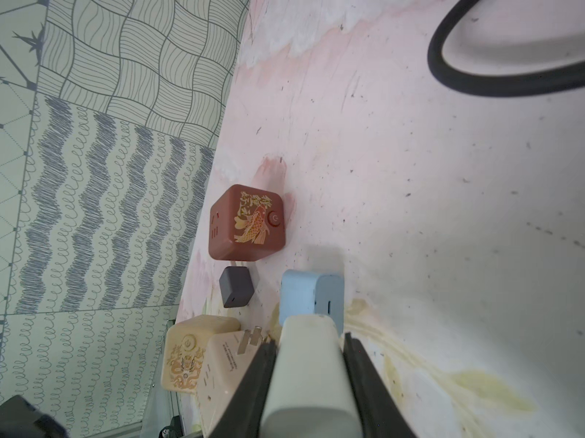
camera-nearest of the spot at (391, 133) and the spot at (125, 277): the spot at (391, 133)
camera range to the spot at (68, 313): 19.5 inches
the spot at (395, 42) depth beyond the spot at (256, 389): 3.7 inches
the spot at (284, 225) depth: 9.7 inches
camera depth of the spot at (372, 219): 6.4 inches
dist the spot at (372, 219) to the spot at (391, 133): 2.1 inches
